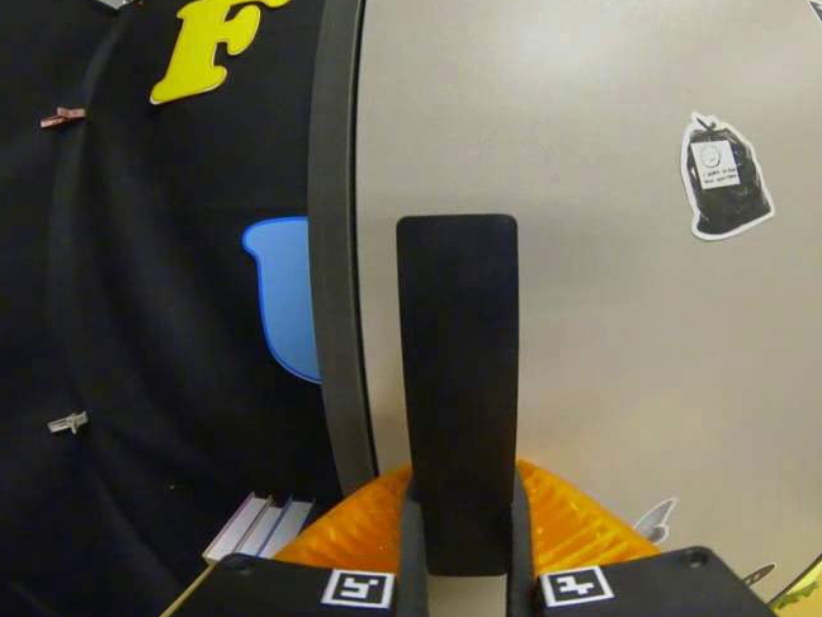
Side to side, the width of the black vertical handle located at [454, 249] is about 3 centimeters.
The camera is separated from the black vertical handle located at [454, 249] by 10 centimeters.
